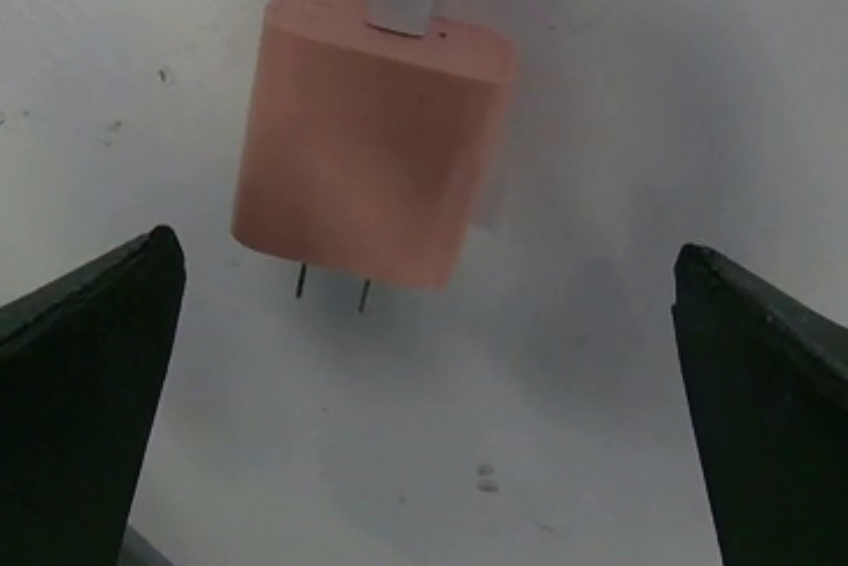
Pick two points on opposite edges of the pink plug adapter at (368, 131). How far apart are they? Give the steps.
Real span ≈ 4.2 cm
Edges: (335, 265), (393, 32)
Span in the image = √((393 − 335)² + (265 − 32)²) = 240 px
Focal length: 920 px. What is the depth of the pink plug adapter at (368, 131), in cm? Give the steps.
Distance from the camera = focal length × real span / span in the image = 920 × 4.2 / 240 = 16.1 cm
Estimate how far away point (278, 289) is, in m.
0.20
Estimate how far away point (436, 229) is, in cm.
16.0
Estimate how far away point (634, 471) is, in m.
0.22
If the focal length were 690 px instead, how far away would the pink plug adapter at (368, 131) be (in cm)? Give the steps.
Distance from the camera = focal length × real span / span in the image = 690 × 4.2 / 240 = 12.1 cm
